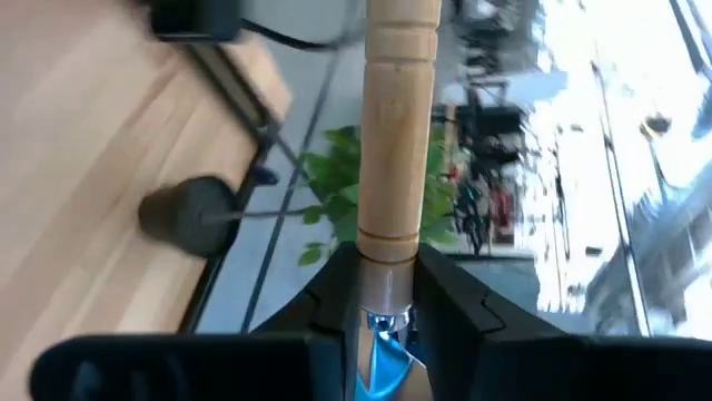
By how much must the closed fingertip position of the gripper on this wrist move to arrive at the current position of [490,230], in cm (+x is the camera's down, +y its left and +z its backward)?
(30.2, -139.1, -364.0)

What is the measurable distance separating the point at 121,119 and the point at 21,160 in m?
0.13

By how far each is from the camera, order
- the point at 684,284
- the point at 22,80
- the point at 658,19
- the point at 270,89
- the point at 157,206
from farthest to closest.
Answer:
the point at 658,19 → the point at 684,284 → the point at 270,89 → the point at 157,206 → the point at 22,80

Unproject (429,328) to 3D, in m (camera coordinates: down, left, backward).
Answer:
(0.030, -0.018, -0.085)

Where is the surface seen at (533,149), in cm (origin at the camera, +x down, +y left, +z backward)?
(-51.2, -185.6, -374.5)

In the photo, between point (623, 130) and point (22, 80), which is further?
point (623, 130)

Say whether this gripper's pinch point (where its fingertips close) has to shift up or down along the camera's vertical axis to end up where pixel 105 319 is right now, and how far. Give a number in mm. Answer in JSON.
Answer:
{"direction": "down", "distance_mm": 135}

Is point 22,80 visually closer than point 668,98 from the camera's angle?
Yes

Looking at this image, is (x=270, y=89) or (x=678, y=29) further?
(x=678, y=29)

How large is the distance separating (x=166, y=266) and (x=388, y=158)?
555mm

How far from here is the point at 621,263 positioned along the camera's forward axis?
3361 millimetres

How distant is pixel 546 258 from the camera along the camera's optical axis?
3576mm

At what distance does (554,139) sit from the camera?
12.159 feet

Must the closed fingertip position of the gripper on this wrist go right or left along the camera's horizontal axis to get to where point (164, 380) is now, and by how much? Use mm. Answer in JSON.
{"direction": "left", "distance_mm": 29}

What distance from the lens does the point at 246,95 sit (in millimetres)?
707

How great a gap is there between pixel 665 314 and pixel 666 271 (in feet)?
1.26

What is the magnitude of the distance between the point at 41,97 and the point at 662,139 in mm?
4413

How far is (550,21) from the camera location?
3.83 m

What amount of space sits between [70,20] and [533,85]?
4167 millimetres

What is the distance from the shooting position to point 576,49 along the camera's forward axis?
12.254 feet

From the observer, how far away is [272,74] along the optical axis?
0.80 meters

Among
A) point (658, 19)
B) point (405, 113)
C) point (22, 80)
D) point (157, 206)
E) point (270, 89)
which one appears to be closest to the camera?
point (405, 113)

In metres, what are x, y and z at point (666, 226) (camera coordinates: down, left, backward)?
(0.253, -2.863, -3.285)

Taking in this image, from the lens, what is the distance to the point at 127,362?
3.4 centimetres

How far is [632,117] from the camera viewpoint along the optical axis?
11.444 feet

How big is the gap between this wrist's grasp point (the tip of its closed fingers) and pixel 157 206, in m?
0.46

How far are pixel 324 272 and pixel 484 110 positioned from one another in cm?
417.4
